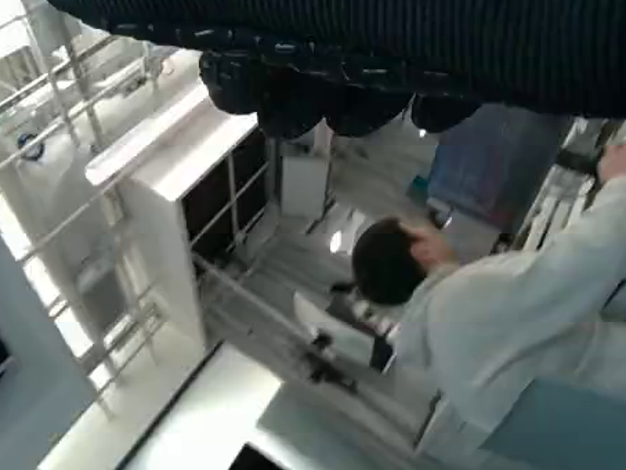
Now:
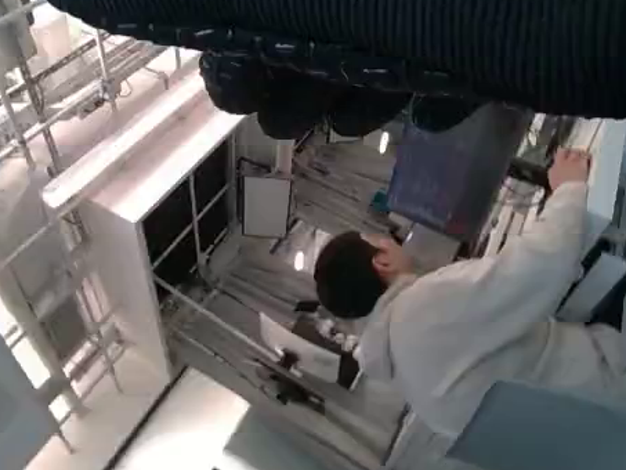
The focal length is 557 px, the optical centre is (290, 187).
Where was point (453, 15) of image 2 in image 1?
on the gripper
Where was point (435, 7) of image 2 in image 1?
on the gripper
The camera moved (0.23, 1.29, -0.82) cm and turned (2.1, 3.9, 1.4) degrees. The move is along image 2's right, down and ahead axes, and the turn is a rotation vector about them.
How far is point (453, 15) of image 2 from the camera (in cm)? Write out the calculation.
Match in image 1: it moves with the camera, so can't triangulate
Estimated depth: about 6.5 cm
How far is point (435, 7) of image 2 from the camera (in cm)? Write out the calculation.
Match in image 1: it moves with the camera, so can't triangulate
Estimated depth: about 6.6 cm
